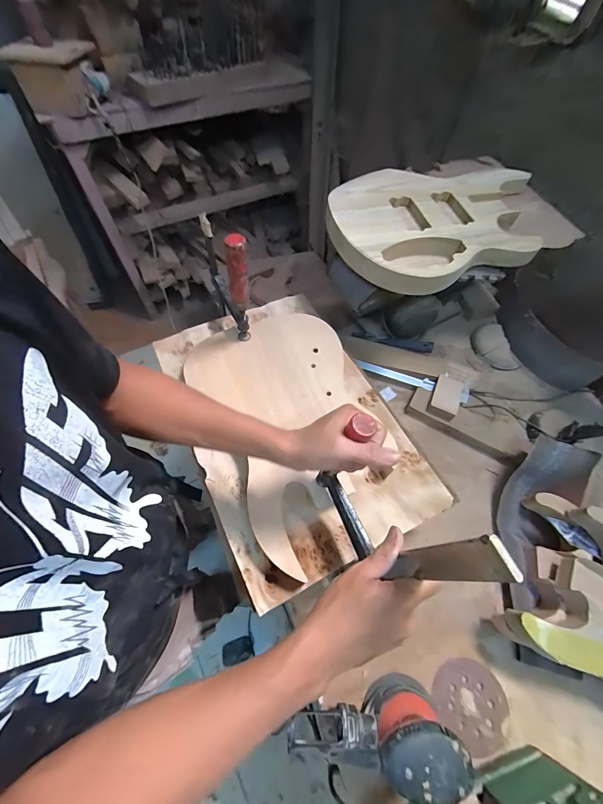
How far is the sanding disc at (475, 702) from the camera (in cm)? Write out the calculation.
Edges: (439, 666), (505, 742)
Real size: about 16.2 cm
Apparent size = sqrt((505 - 439)^2 + (742 - 666)^2) = 101 px
Focal length: about 320 px
Depth = focal length * real size / apparent size = 320 * 16.2 / 101 = 51.3 cm
